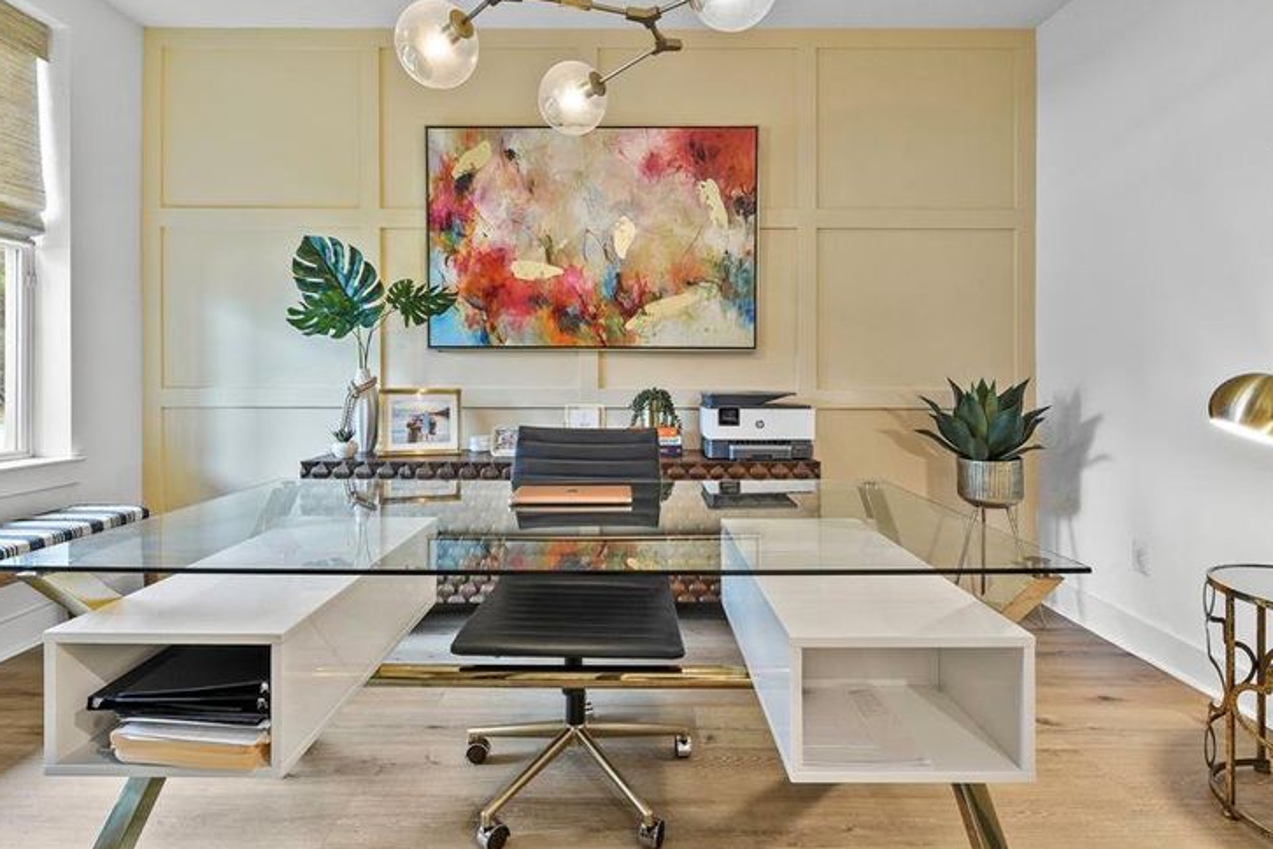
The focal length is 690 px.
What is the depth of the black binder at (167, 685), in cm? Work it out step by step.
Edge pixels: (88, 697), (270, 696)
True size ~ 31.9 cm
Size in pixels = sqrt((270 - 88)**2 + (697 - 696)**2) = 182 px
Depth = focal length * true size / size in pixels = 690 * 31.9 / 182 = 120.9 cm
